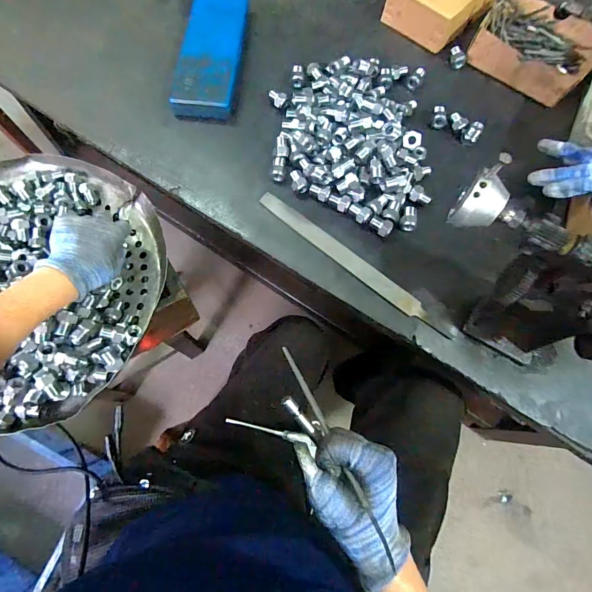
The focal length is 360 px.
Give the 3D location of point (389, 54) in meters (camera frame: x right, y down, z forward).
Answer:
(0.152, -0.405, 0.592)

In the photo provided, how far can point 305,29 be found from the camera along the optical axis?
0.592 m

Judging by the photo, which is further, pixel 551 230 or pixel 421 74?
pixel 421 74

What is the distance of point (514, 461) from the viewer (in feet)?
3.245

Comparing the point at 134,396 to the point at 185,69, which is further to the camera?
the point at 134,396

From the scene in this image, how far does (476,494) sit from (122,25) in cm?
129.8

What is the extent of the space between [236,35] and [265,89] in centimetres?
10.0

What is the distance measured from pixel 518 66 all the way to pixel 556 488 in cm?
98.4

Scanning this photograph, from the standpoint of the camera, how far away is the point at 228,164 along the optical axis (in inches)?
20.07

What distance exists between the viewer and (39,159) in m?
0.512

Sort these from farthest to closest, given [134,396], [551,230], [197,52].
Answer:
[134,396] > [197,52] > [551,230]

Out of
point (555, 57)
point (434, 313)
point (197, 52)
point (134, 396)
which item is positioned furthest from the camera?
point (134, 396)

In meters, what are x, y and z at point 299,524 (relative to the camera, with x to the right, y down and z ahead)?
(0.001, 0.229, 0.372)

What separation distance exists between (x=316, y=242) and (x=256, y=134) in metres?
0.193

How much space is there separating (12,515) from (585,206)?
128.4cm

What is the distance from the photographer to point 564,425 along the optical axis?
449 millimetres

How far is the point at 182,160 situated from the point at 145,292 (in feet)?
0.663

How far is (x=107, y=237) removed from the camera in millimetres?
422

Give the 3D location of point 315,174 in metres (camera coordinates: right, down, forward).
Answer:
(0.024, -0.163, 0.472)

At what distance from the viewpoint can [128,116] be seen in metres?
0.532

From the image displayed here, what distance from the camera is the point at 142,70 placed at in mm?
553

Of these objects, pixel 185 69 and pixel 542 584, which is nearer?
pixel 185 69

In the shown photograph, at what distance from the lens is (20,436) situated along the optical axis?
0.749 meters
